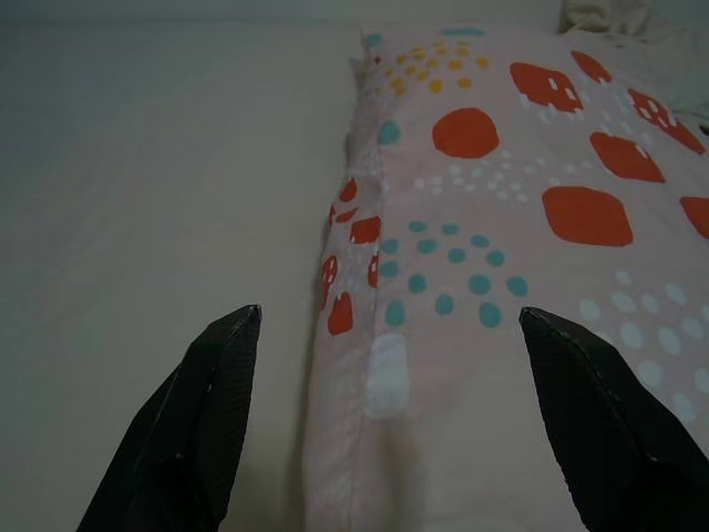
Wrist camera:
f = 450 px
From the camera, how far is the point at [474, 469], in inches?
8.6 in.
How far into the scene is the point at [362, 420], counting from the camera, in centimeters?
Maybe 24.3 cm.
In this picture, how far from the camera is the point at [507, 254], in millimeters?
The camera is 294 mm from the point at [507, 254].
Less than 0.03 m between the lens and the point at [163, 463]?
no
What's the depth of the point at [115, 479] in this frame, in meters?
0.063 m, roughly.
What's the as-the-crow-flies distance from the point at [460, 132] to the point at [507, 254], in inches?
Roughly 5.2 in.
